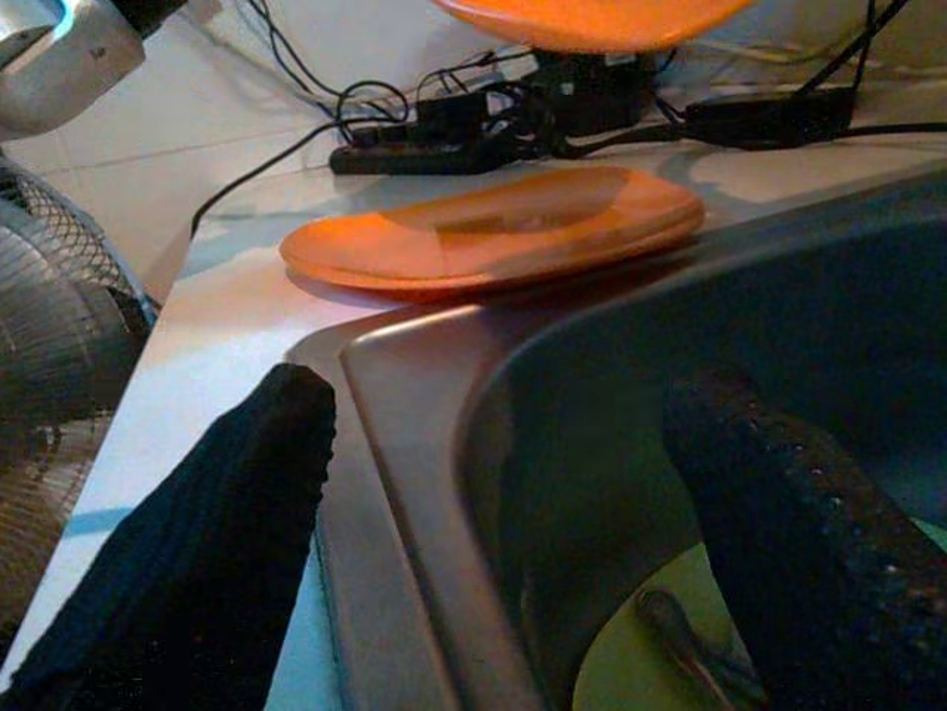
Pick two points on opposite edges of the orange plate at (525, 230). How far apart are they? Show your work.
Physical size ≈ 21.5 cm
Endpoints: (308, 276), (693, 195)
Apparent size = √((693 - 308)² + (276 - 195)²) = 393 px
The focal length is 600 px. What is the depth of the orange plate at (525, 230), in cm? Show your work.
Distance from the camera = focal length · physical size / apparent size = 600 · 21.5 / 393 = 32.8 cm
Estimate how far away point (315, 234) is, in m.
0.378
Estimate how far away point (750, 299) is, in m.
0.283
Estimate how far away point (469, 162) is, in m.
0.564
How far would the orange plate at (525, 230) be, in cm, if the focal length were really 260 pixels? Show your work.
Distance from the camera = focal length · physical size / apparent size = 260 · 21.5 / 393 = 14.2 cm
